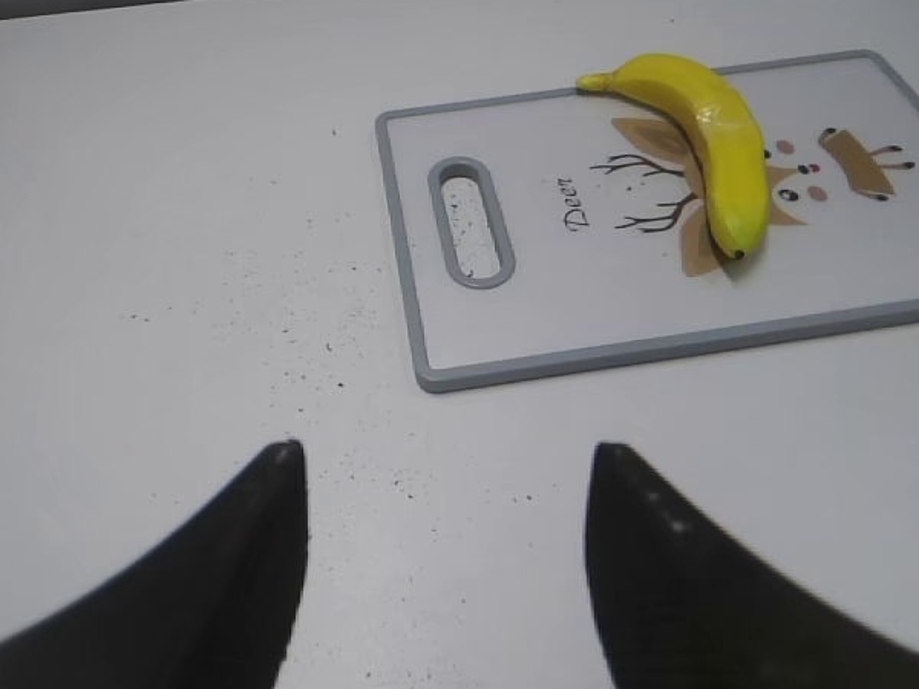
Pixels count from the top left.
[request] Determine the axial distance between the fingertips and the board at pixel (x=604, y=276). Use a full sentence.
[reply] Along the tool axis, the board sits beyond the tool tip by 0.311 metres.
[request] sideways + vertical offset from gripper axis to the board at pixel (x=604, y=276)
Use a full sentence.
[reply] Aligning the claw with the board at pixel (x=604, y=276) in the gripper's own frame takes 0.094 metres right and 0.067 metres down.
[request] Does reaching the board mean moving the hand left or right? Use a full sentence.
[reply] The lateral correction needed for the board is to the right.
